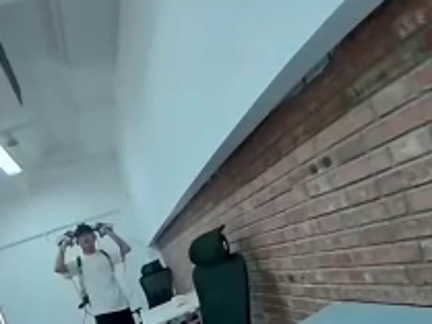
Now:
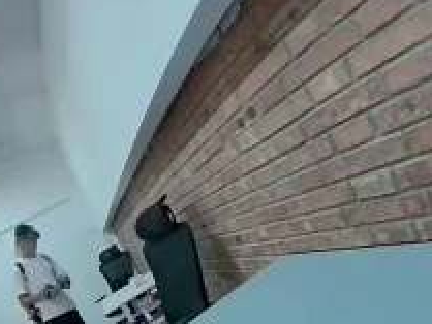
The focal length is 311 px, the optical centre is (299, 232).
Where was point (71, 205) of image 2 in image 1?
[121, 215]
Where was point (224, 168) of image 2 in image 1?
[288, 208]
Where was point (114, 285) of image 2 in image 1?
[152, 300]
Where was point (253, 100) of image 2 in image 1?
[330, 150]
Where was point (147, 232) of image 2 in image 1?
[200, 257]
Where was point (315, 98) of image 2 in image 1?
[395, 158]
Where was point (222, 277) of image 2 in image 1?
[266, 311]
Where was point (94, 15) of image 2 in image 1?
[176, 45]
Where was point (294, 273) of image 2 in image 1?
[350, 323]
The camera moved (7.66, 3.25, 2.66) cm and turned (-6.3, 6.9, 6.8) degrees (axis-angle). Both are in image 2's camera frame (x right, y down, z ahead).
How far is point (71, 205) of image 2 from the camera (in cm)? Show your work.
Same point in image 1: (121, 215)
Lens distortion: too large to triangulate
Depth ≈ 388.5 cm
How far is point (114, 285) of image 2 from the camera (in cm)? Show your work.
Same point in image 1: (152, 300)
Lens distortion: too large to triangulate
Depth ≈ 370.7 cm
